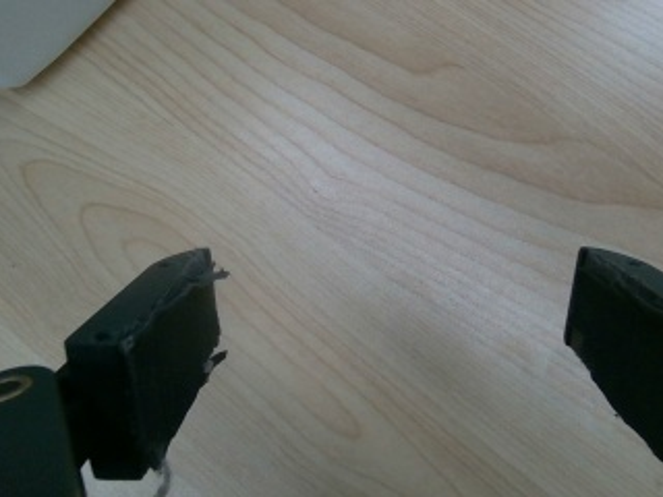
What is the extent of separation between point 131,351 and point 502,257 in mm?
124

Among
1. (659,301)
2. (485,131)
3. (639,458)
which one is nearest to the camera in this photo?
(659,301)

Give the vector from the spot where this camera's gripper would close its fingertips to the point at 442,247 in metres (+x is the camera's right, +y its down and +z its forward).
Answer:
(0.024, -0.007, 0.043)

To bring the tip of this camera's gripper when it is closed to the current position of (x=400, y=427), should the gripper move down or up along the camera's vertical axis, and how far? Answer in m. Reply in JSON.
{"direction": "down", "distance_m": 0.050}

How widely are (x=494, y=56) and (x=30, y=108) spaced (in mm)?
179

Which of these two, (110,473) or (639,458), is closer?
(110,473)

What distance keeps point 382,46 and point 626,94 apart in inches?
3.75

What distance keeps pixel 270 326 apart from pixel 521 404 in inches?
3.35

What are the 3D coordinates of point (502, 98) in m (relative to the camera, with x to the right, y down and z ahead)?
(0.065, -0.057, 0.167)

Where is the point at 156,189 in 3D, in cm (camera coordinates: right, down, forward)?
(-6.3, -2.1, 16.6)

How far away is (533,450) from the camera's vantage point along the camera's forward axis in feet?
0.450

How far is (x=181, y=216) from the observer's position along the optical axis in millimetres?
163

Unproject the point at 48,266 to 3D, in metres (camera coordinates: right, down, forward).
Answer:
(-0.098, 0.006, 0.161)

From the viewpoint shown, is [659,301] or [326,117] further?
[326,117]

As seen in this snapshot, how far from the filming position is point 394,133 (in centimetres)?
16.6

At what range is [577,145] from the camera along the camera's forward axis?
16.1 centimetres

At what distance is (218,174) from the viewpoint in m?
0.166

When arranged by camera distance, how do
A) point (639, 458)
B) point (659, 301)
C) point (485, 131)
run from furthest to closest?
point (485, 131), point (639, 458), point (659, 301)

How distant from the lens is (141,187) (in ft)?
0.545

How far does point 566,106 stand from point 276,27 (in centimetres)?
11.6

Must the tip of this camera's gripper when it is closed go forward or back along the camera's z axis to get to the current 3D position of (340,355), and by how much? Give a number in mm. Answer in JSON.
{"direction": "forward", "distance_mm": 36}

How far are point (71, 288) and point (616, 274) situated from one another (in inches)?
6.37

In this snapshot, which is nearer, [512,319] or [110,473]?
[110,473]

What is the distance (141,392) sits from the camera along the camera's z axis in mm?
68

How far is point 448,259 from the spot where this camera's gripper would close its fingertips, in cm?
4.9

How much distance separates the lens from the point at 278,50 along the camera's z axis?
17.7 centimetres

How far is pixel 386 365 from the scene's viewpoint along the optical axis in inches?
5.75
